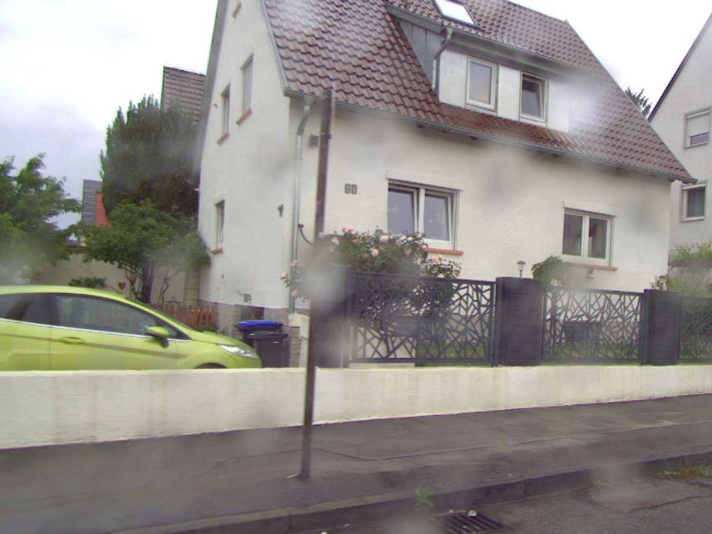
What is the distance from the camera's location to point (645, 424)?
8.34m

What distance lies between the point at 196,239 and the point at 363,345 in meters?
10.1

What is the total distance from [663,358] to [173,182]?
1467cm

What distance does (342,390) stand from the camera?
255 inches

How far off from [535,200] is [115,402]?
32.1 feet

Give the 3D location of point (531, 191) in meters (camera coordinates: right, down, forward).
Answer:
(3.84, -1.59, 12.74)

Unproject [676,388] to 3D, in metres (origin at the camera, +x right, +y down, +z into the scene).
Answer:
(4.92, 1.79, 8.64)

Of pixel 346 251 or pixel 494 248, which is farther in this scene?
pixel 494 248

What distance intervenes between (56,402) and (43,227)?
41.8 feet

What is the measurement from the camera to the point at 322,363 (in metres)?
6.38

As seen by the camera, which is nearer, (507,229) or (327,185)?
(327,185)

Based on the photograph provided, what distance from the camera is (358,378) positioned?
258 inches

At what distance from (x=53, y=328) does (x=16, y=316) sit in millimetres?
380

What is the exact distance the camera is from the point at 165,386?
19.0 ft

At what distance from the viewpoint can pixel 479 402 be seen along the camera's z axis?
7.16m

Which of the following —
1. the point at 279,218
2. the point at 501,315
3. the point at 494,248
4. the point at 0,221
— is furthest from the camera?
the point at 0,221

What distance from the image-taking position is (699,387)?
8859 millimetres

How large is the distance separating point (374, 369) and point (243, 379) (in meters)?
1.47

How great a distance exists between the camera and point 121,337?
7.12 meters

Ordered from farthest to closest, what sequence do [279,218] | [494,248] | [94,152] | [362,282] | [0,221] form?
[94,152], [0,221], [494,248], [279,218], [362,282]

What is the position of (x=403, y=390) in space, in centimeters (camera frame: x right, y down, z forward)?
(56, 138, 681)

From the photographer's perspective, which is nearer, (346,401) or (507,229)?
(346,401)

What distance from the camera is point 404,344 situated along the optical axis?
279 inches
